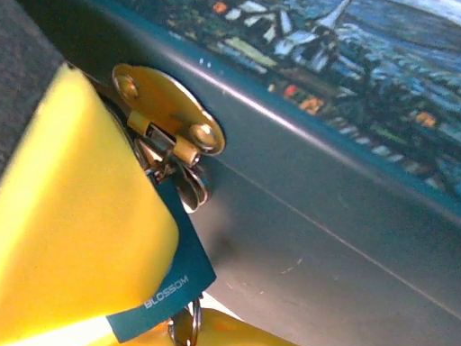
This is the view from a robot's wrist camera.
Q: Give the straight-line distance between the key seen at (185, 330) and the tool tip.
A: 16 millimetres
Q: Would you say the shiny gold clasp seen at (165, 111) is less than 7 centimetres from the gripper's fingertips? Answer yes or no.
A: Yes
